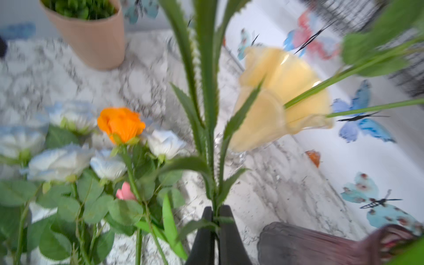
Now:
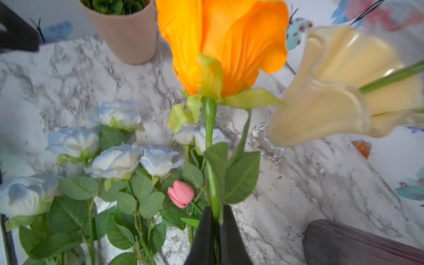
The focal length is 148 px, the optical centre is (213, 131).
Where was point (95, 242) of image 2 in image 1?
[23, 255]
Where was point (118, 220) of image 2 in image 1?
[55, 228]
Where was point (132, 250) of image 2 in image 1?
[68, 261]
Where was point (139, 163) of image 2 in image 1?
[88, 166]
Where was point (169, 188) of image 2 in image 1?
[118, 190]
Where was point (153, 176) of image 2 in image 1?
[102, 179]
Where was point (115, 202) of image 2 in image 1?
[56, 208]
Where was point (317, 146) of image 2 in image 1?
[274, 155]
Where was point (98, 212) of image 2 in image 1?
[33, 221]
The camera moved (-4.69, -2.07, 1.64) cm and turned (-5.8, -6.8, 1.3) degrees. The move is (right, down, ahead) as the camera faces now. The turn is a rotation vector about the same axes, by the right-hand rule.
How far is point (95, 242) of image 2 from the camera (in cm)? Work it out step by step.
Same point in image 1: (23, 255)
Lens distortion: small, but non-square pixels can throw off triangulation
Estimated depth ≈ 24.2 cm
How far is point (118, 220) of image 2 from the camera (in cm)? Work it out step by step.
Same point in image 1: (55, 228)
Lens distortion: small, but non-square pixels can throw off triangulation
Estimated depth ≈ 23.7 cm
